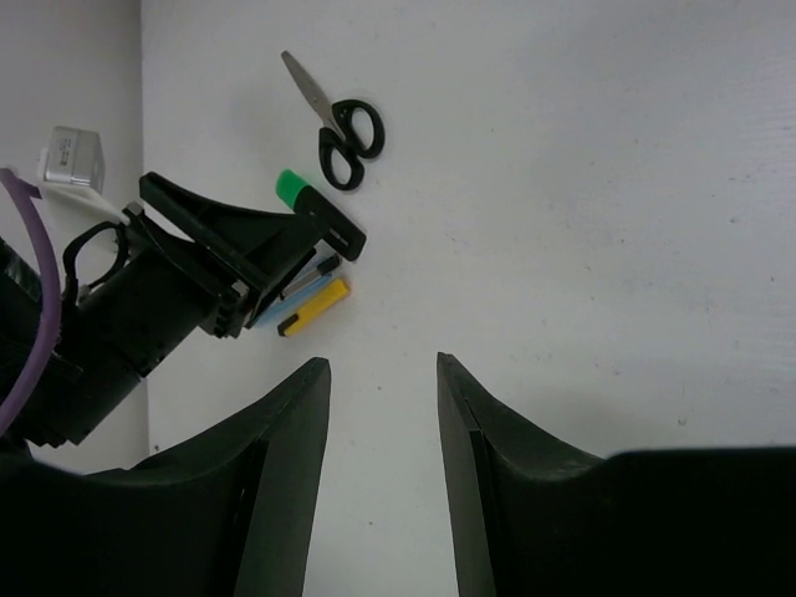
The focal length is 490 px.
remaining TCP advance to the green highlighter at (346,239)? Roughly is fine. 18 cm
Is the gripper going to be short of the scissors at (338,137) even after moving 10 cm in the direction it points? yep
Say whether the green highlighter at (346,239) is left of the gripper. yep
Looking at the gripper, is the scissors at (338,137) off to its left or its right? left
